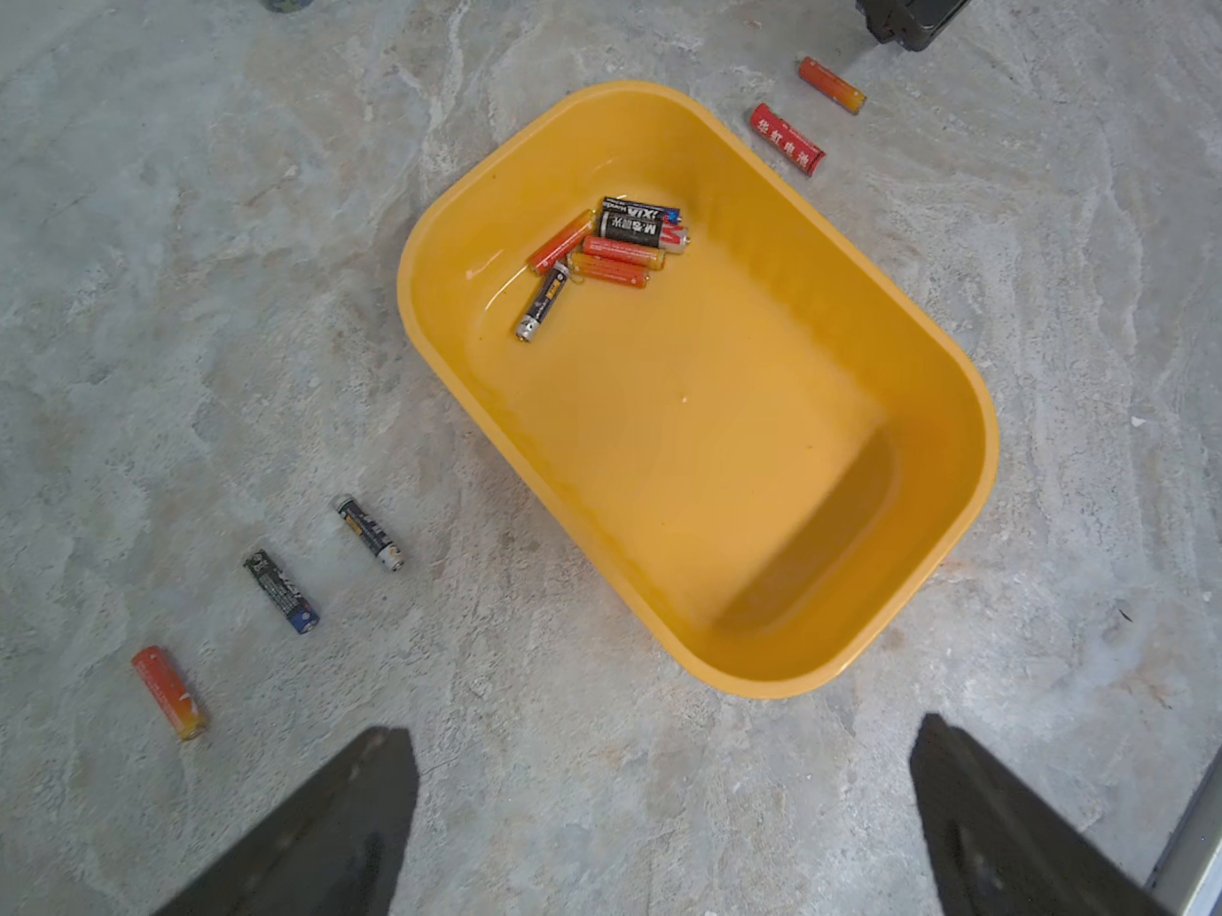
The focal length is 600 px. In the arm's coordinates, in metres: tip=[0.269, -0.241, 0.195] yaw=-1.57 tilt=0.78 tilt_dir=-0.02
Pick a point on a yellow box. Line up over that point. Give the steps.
Yellow box: at (979, 424)
Going straight down, the gripper lands at: (662, 654)
Offset right in the picture: about 0.124 m
Offset up in the picture: about 0.084 m
Picture right, in the arm's axes = (cos(yaw), sin(yaw)) = (cos(-1.57), sin(-1.57)) = (0.001, -1.000)
Picture up, in the arm's axes = (-sin(yaw), cos(yaw)) = (1.000, 0.001)
Move = offset right * picture right + offset up * picture up = 0.124 * (0.001, -1.000) + 0.084 * (1.000, 0.001) = (0.084, -0.124) m
Target = tip + move = (0.269, -0.241) + (0.084, -0.124) = (0.353, -0.365) m
Distance to move = sqrt(0.084^2 + (-0.124)^2) = 0.150 m
Lined up already (within 0.02 m)? 0.150 >= 0.02, so no
